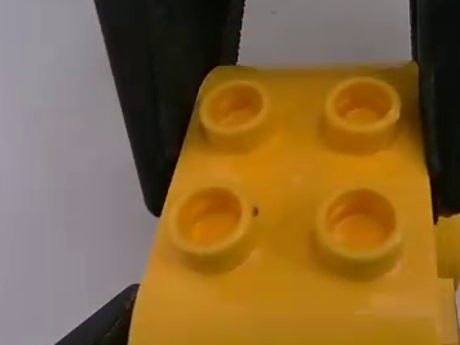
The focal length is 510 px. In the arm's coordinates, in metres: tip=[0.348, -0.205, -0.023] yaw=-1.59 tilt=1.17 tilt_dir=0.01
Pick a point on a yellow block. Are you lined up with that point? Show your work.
Yellow block: at (296, 308)
Where the gripper would land, going straight down: (305, 315)
Gap right in the image ≈ 0.002 m
Gap up in the image ≈ -0.014 m
Image right, in the arm's axes = (cos(yaw), sin(yaw)) = (cos(-1.59), sin(-1.59)) = (-0.019, -1.000)
Image up, in the arm's axes = (-sin(yaw), cos(yaw)) = (1.000, -0.019)
Move = gap right * image right + gap up * image up = 0.002 * (-0.019, -1.000) + (-0.014) * (1.000, -0.019) = (-0.014, -0.002) m
Goal = tip + move = (0.348, -0.205) + (-0.014, -0.002) = (0.334, -0.207) m
Length of the move = sqrt((-0.014)^2 + (-0.002)^2) = 0.014 m
Lined up (within 0.02 m)? 0.014 < 0.02, so yes
